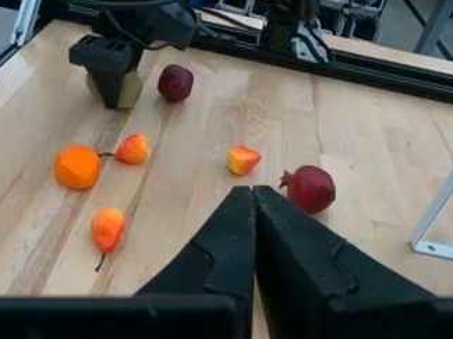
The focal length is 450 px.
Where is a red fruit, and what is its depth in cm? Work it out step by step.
Position in the image: (310, 182)
Edges: (293, 175), (331, 203)
Span in the image = √((331 - 293)² + (203 - 175)²) = 47 px
Actual span ≈ 4.6 cm
Depth = focal length × actual span / span in the image = 450 × 4.6 / 47 = 44.0 cm
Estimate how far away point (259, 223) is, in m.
0.085
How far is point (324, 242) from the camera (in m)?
0.073
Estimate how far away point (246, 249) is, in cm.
7.2
